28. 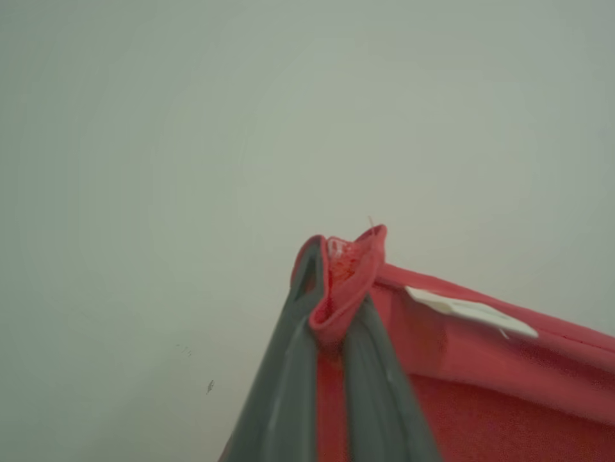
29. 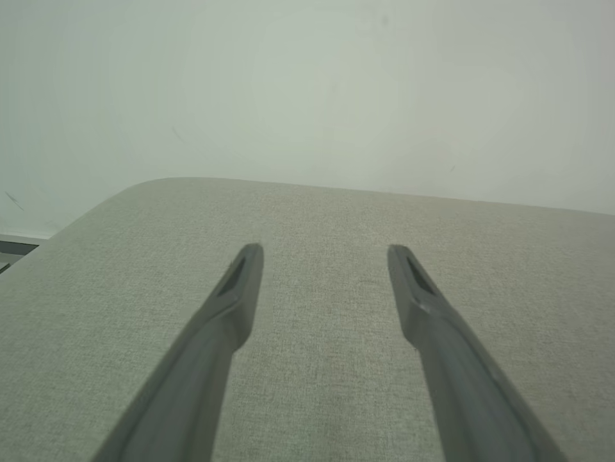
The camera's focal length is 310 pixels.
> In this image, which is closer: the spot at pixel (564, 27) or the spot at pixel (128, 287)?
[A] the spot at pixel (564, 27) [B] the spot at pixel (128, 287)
[B] the spot at pixel (128, 287)
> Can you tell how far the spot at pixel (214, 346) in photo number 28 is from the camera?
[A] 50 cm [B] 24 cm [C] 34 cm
[B] 24 cm
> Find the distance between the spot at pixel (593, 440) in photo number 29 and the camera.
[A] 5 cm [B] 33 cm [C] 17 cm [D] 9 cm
[C] 17 cm
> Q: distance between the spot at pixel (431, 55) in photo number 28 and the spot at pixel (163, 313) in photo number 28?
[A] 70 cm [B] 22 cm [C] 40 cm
[C] 40 cm
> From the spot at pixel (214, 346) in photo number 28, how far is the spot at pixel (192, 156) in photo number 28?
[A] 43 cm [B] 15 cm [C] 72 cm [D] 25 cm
[B] 15 cm
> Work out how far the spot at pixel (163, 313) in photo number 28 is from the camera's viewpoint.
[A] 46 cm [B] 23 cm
[B] 23 cm
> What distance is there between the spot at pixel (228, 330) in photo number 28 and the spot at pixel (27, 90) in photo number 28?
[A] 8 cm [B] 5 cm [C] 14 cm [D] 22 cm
[D] 22 cm
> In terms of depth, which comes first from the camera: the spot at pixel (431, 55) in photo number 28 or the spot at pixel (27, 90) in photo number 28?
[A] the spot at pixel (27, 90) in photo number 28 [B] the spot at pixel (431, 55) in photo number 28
[A] the spot at pixel (27, 90) in photo number 28
